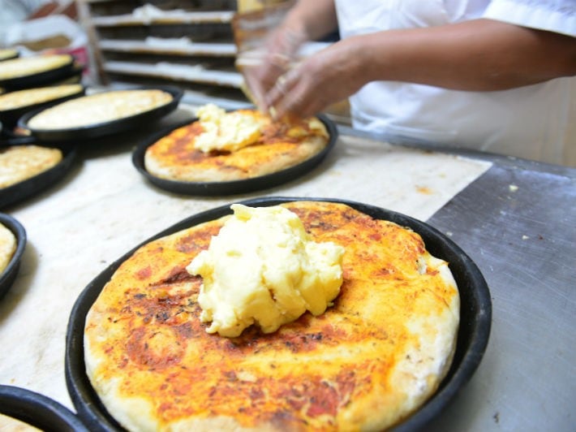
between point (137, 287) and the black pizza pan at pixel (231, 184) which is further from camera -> Probably the black pizza pan at pixel (231, 184).
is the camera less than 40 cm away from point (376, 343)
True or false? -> false
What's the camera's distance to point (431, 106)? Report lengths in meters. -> Estimated at 0.992 m.
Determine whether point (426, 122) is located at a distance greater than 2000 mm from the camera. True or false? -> false
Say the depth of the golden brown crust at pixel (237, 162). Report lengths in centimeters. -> 89.5 cm or so.
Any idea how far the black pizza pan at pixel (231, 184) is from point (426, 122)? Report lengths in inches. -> About 13.3 in.
